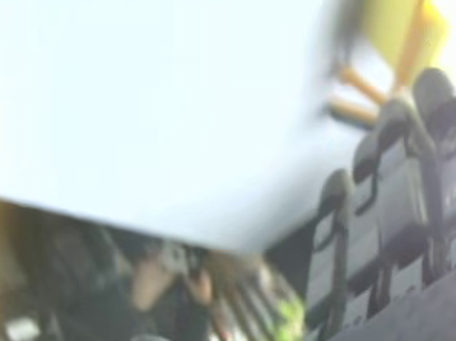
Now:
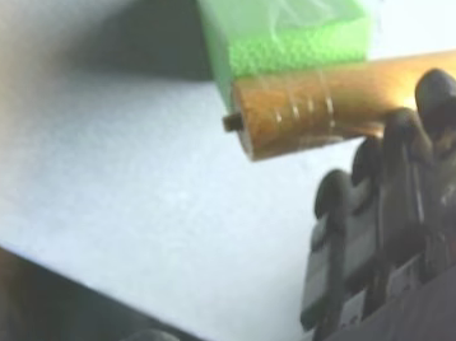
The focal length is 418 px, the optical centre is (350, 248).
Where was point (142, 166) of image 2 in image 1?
out of view
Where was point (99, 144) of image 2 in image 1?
out of view
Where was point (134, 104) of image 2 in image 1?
out of view
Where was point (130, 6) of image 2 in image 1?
out of view
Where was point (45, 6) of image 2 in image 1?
out of view
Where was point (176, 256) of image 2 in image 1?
out of view
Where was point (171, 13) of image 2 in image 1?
out of view
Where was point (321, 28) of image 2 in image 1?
out of view
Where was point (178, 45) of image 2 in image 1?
out of view
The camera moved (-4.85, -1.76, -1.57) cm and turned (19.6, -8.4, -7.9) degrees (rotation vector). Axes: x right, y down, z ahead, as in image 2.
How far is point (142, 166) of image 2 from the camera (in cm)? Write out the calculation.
In image 1: out of view, so can't triangulate
Depth ≈ 26.2 cm
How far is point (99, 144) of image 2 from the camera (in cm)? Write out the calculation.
In image 1: out of view, so can't triangulate
Depth ≈ 23.7 cm
